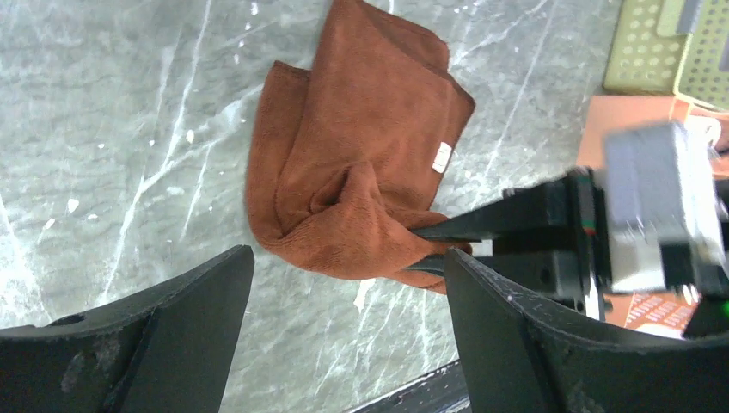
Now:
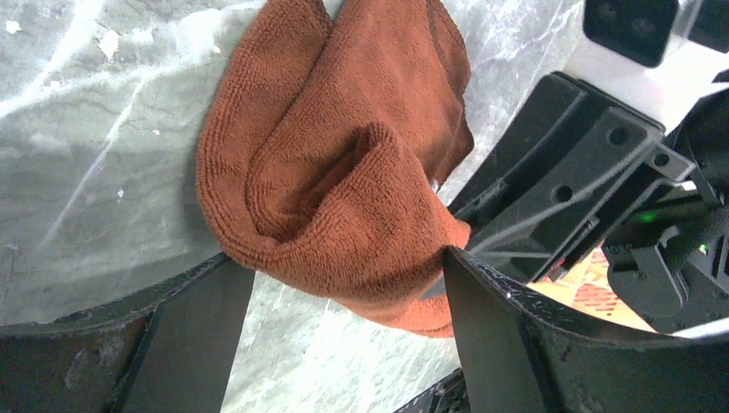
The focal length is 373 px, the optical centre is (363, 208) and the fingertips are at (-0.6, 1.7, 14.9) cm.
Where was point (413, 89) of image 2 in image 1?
[392, 88]
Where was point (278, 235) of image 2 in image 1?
[290, 223]
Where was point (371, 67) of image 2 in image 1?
[345, 93]
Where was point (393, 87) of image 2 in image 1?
[367, 98]
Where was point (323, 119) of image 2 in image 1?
[314, 143]
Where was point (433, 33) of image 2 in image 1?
[396, 41]
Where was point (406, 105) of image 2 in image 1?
[383, 105]
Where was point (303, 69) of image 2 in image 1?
[298, 110]
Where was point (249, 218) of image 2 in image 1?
[275, 214]
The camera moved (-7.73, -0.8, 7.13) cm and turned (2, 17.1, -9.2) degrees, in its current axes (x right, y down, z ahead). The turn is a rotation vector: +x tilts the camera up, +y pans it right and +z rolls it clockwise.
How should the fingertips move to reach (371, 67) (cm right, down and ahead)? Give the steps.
In image 1: (345, 93)
Lens distortion: small
Without the rotation = (345, 93) rotated by (-2, -17.1, 9.2) degrees = (249, 91)
Parallax in x = 249 - 371 = -122 px
Pixels from centre = 249 - 363 = -114 px
Depth = (focal length * move right - pixels from centre * move ahead) / parallax = (373 * (-7.73) - (-114) * 7.13) / (-122) = (-2883.29 - (-812.82)) / (-122) = -2070.47 / (-122) = 17.0 cm
Right of the camera = (x - centre x) * depth / focal length = (371 - 363) * 17.0 / 373 = 0.4 cm
Down from the camera = (y - centre y) * depth / focal length = (67 - 208) * 17.0 / 373 = -6.4 cm
Offset = (right, down, depth) - fingertips = (0.4, -6.4, 17.0) - (-0.6, 1.7, 14.9) = (1.0, -8.1, 2.1) cm
Would the fingertips close on that exact spot? no
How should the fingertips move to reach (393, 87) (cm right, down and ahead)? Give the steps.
In image 1: (367, 98)
Lens distortion: small
Without the rotation = (367, 98) rotated by (-2, -17.1, 9.2) degrees = (271, 101)
Parallax in x = 271 - 393 = -122 px
Pixels from centre = 271 - 363 = -92 px
Depth = (focal length * move right - pixels from centre * move ahead) / parallax = (373 * (-7.73) - (-92) * 7.13) / (-122) = (-2883.29 - (-655.96)) / (-122) = -2227.33 / (-122) = 18.3 cm
Right of the camera = (x - centre x) * depth / focal length = (393 - 363) * 18.3 / 373 = 1.5 cm
Down from the camera = (y - centre y) * depth / focal length = (87 - 208) * 18.3 / 373 = -5.9 cm
Offset = (right, down, depth) - fingertips = (1.5, -5.9, 18.3) - (-0.6, 1.7, 14.9) = (2.1, -7.6, 3.4) cm
Would the fingertips close on that exact spot? no
